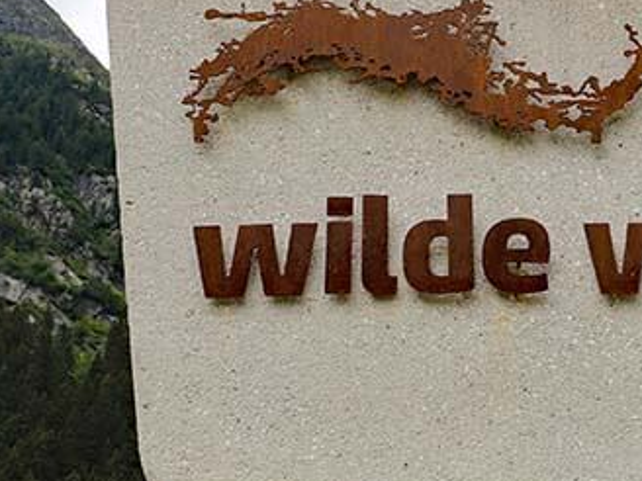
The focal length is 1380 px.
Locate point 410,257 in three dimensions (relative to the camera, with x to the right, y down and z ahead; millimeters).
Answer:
(240, 44, 3735)

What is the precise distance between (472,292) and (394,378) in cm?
31

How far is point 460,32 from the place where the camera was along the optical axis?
3.87 meters

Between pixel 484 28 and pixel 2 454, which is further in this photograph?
pixel 2 454

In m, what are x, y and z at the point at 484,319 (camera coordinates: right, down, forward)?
(0.44, 0.21, 3.69)

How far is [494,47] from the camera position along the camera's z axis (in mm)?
3875

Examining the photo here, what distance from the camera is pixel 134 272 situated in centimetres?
381

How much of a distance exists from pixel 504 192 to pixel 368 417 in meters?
0.72

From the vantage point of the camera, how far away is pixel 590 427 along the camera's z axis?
3.58m

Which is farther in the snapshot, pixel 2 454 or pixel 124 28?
pixel 2 454

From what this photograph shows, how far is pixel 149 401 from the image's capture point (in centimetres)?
370

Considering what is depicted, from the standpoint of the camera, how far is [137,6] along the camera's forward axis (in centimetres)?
398

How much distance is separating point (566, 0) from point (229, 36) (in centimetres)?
95

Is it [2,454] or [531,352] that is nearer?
[531,352]

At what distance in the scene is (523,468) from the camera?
3570mm

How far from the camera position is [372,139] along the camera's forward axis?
12.7 ft

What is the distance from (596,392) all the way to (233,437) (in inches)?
37.8

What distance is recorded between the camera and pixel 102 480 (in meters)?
56.1

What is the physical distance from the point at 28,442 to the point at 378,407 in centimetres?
5983

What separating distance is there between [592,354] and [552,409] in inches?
7.3

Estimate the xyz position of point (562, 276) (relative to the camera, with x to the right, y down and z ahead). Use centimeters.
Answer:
(65, 10, 370)
